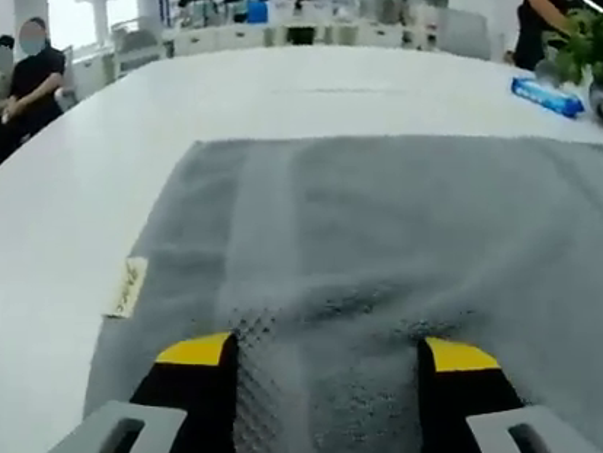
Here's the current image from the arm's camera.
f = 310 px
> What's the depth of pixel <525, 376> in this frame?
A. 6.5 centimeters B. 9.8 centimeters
B
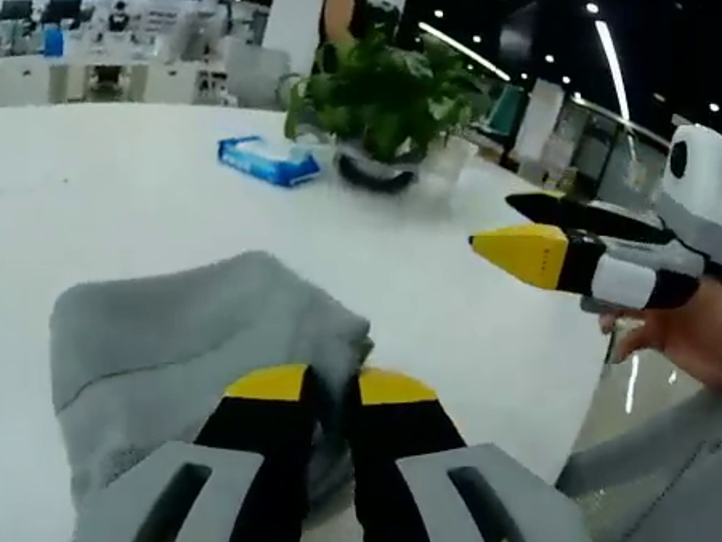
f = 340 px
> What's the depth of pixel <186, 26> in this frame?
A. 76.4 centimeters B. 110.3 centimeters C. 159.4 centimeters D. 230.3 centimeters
D
